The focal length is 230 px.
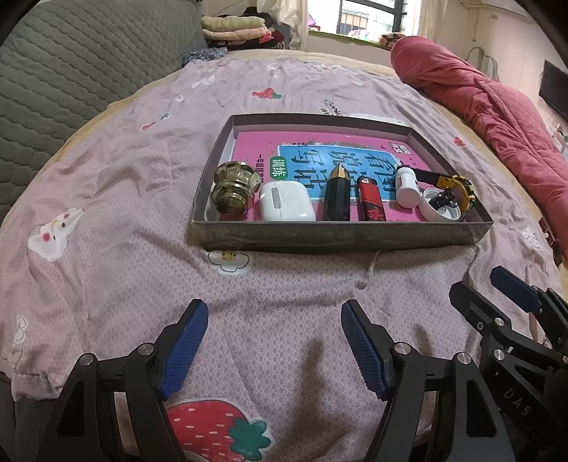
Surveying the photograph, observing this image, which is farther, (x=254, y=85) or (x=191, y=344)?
(x=254, y=85)

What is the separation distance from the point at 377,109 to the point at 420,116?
0.478 ft

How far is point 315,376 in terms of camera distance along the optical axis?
12.1 cm

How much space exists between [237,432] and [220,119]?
41.5 cm

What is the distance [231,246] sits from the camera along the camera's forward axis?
171 millimetres

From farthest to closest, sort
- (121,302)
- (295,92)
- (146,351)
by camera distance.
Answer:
1. (295,92)
2. (121,302)
3. (146,351)

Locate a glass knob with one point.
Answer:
(233,191)

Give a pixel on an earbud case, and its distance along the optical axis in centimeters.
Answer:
(286, 202), 18.2 centimeters

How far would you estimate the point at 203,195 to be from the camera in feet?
0.610

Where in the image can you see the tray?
(339, 237)

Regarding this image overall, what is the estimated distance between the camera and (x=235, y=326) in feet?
0.452

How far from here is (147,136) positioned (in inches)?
11.84

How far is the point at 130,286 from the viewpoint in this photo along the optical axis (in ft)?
0.458

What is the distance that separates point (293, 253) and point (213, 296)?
7.2 cm

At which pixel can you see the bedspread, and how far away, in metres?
(115, 196), 0.215 metres

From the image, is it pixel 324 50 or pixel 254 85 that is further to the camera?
pixel 324 50

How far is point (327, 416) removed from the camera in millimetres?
103

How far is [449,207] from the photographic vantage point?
0.653 ft

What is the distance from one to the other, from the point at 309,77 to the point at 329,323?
26.76 inches

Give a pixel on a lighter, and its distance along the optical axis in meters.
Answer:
(370, 203), 0.199 meters

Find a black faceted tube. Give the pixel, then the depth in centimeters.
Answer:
(338,196), 18.7 centimeters

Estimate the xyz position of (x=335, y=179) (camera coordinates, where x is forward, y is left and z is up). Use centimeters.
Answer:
(20.6, -4.8, 4.9)

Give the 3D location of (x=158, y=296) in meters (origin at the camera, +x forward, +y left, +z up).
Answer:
(0.138, 0.089, -0.045)
